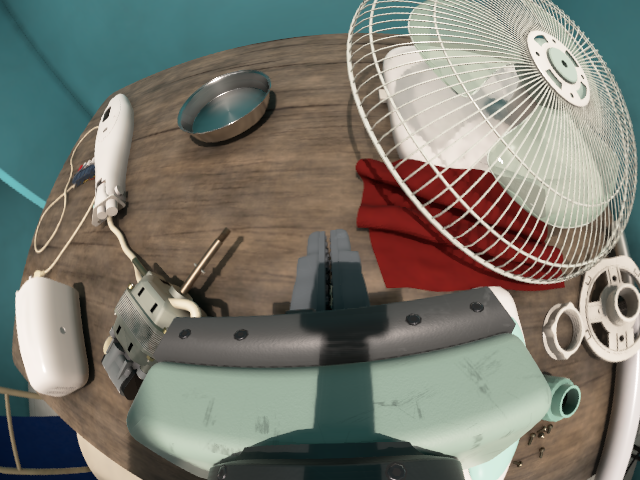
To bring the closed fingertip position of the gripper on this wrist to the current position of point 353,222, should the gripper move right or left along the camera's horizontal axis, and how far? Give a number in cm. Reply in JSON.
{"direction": "right", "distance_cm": 2.8}

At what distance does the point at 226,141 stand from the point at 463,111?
324mm

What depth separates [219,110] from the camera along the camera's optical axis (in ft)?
1.150

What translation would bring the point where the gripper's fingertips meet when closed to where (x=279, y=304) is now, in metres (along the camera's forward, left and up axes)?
(0.075, 0.044, -0.059)

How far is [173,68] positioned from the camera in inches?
19.45

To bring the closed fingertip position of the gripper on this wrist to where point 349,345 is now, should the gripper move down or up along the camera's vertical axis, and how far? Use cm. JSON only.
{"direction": "down", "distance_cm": 2.5}

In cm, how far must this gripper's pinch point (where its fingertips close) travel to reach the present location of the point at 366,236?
9.9

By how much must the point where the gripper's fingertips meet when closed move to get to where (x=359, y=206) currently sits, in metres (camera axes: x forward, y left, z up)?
(0.104, -0.035, 0.038)

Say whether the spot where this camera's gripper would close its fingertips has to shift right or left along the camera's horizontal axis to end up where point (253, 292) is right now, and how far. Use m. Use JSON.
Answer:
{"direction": "left", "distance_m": 0.072}

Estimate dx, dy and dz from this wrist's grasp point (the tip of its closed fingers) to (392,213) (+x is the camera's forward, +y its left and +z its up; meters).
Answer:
(0.068, -0.061, 0.027)

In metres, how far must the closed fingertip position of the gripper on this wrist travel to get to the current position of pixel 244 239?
0.137

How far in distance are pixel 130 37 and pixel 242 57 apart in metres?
0.622

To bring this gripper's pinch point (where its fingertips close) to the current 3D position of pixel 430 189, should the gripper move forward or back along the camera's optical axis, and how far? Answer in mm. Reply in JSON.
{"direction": "forward", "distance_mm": 67}

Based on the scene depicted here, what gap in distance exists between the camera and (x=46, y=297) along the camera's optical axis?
191 mm

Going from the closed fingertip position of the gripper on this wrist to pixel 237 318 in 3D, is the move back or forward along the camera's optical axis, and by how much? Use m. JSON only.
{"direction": "back", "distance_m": 0.086}

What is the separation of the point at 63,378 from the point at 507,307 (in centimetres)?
48.8

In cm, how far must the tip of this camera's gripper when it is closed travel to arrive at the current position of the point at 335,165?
15.7

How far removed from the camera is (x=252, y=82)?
35.5 centimetres

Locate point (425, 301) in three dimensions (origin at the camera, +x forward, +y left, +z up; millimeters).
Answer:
(73, -32, -19)

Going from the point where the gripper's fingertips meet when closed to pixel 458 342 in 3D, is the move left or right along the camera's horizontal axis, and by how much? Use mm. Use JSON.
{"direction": "right", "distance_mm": 30}
